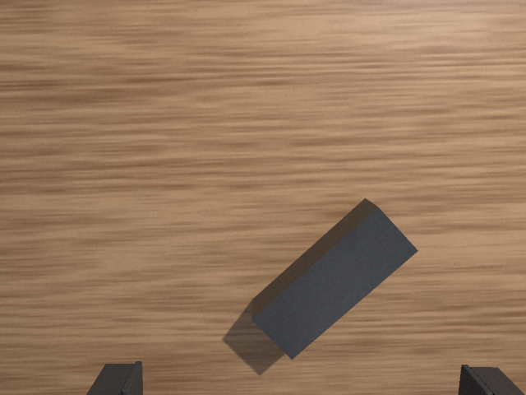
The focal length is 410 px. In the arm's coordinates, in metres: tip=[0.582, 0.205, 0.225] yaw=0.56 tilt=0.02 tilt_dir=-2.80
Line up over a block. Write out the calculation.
Block: pixel (330, 278)
Going straight down, the gripper lands at: (281, 259)
Gap right in the picture: about 0.028 m
Gap up in the picture: about -0.001 m
Picture right, in the arm's axes = (cos(yaw), sin(yaw)) = (cos(0.56), sin(0.56)) = (0.847, 0.531)
Picture up, in the arm's axes = (-sin(yaw), cos(yaw)) = (-0.531, 0.847)
Move = gap right * picture right + gap up * picture up = 0.028 * (0.847, 0.531) + (-0.001) * (-0.531, 0.847) = (0.024, 0.014) m
Goal = tip + move = (0.582, 0.205) + (0.024, 0.014) = (0.606, 0.219) m
Distance to move = sqrt(0.024^2 + 0.014^2) = 0.028 m
Lined up already (within 0.02 m)? 0.028 >= 0.02, so no
